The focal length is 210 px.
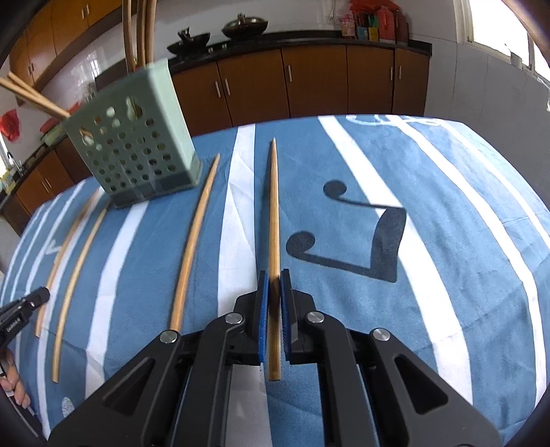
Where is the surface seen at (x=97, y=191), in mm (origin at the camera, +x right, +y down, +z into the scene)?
(-327, -59, 286)

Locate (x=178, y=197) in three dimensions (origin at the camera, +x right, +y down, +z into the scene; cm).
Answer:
(-11.0, -2.9, 22.4)

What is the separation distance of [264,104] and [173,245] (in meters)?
1.301

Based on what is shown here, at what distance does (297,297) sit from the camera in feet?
0.311

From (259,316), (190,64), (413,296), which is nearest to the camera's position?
(259,316)

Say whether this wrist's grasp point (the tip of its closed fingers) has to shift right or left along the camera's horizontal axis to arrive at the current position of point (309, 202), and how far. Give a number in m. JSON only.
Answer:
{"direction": "right", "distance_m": 0.030}

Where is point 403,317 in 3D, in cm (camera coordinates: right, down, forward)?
(8.3, 6.1, 10.9)

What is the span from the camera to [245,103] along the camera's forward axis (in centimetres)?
119.0

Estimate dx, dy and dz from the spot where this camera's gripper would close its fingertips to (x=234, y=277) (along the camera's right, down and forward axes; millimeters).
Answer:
(-30, 3, 19)

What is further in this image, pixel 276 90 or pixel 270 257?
pixel 276 90

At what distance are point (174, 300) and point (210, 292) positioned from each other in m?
0.028

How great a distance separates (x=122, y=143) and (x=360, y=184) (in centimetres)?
25.3

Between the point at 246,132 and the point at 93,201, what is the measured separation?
0.294 m

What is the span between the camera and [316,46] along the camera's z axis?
94.7 cm

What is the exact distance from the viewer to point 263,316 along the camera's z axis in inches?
3.23

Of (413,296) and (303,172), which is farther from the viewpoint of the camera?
(303,172)

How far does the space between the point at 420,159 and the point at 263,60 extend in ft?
3.955

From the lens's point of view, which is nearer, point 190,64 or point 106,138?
point 106,138

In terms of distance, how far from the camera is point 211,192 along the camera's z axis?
220mm

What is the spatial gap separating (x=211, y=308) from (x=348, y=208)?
13.7 cm

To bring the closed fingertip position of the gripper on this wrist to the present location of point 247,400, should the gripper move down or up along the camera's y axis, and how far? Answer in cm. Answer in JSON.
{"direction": "down", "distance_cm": 6.6}

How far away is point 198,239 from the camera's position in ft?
0.583

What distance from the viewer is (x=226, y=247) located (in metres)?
0.168

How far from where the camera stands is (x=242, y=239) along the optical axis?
17.2 cm

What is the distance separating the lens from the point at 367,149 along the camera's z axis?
0.243 m

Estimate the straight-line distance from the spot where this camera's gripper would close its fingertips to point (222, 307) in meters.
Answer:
0.042

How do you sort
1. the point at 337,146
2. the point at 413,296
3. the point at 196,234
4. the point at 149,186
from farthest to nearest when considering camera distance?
the point at 337,146, the point at 149,186, the point at 196,234, the point at 413,296
